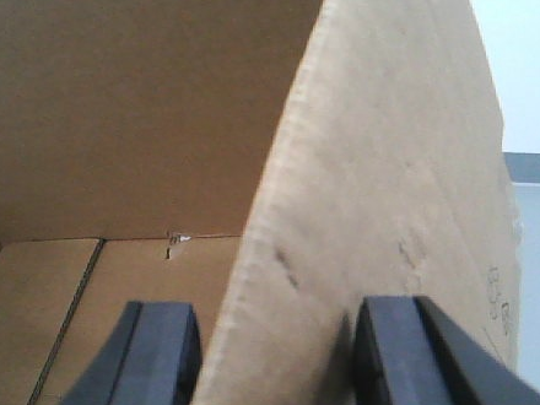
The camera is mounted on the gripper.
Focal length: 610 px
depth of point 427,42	15.7 centimetres
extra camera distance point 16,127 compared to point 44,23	8.3 centimetres
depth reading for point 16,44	26.3 centimetres
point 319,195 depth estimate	10.2 centimetres
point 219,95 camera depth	27.0 centimetres
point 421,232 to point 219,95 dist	14.5 centimetres
